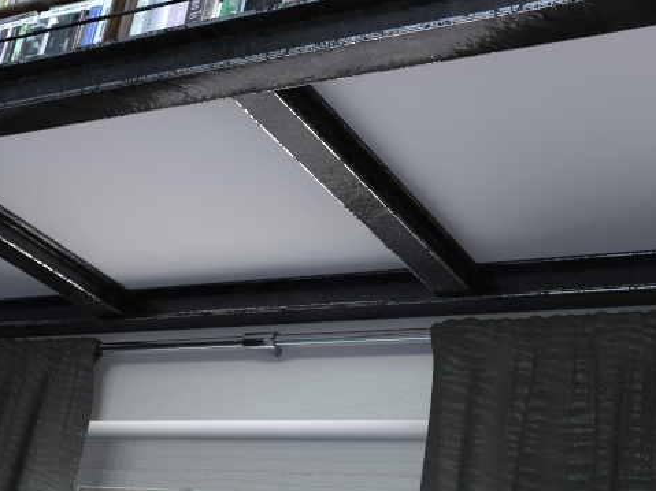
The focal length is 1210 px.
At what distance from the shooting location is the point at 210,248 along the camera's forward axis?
2574mm

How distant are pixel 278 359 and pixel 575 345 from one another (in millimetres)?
711

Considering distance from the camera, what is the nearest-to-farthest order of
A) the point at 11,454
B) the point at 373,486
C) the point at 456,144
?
the point at 456,144, the point at 373,486, the point at 11,454

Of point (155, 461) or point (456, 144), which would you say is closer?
point (456, 144)

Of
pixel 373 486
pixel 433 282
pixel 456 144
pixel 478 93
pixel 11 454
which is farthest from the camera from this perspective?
pixel 11 454

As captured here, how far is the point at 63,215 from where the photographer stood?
8.29ft

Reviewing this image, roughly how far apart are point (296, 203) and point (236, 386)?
57 centimetres

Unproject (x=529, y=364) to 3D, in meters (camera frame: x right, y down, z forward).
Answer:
(0.37, 0.22, 2.28)

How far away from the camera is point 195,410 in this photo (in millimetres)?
2727

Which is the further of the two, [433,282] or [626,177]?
[433,282]

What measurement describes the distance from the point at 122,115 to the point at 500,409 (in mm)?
888

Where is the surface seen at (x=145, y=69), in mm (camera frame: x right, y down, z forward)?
(-284, -276, 1876)

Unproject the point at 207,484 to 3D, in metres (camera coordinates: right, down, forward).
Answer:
(-0.27, 0.54, 2.77)

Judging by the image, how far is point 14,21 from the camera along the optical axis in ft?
10.7

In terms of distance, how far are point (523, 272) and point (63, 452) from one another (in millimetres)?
1116

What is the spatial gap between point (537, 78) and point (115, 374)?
1466mm

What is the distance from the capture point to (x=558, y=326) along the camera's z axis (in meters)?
2.27

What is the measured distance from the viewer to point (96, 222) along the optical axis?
2535 millimetres

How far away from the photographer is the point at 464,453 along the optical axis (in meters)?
2.26

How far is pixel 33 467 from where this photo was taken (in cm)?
273

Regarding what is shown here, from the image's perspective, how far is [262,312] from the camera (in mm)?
2660

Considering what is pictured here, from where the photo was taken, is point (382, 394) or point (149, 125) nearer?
point (149, 125)

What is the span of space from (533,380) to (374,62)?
2.68 feet
